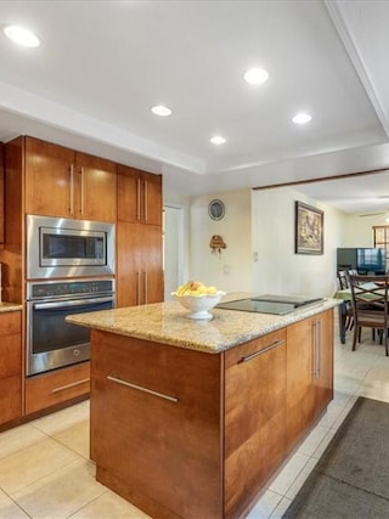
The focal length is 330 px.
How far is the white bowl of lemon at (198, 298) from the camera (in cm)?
175.3
